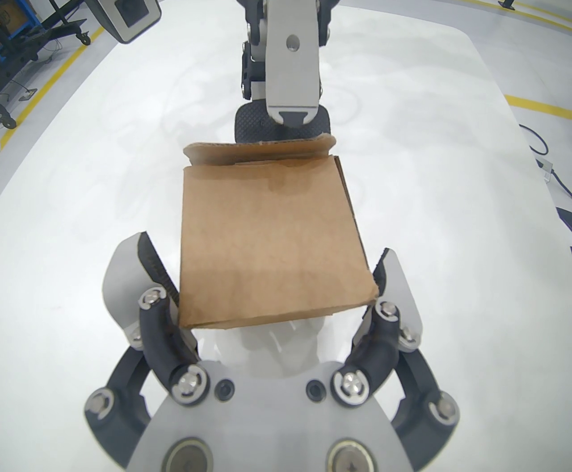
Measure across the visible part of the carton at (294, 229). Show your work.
Actual size ≈ 7.9 cm
Edge pixels: (181, 238), (356, 225)
Size in the image = √((356 − 181)² + (238 − 225)²) = 175 px
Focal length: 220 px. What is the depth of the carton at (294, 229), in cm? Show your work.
Distance from the camera = focal length × actual size ÷ size in the image = 220 × 7.9 ÷ 175 = 9.9 cm
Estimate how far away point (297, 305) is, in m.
0.084
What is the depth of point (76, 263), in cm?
17.4
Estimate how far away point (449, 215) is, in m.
0.194
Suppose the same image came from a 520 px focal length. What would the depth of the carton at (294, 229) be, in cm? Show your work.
Distance from the camera = focal length × actual size ÷ size in the image = 520 × 7.9 ÷ 175 = 23.5 cm
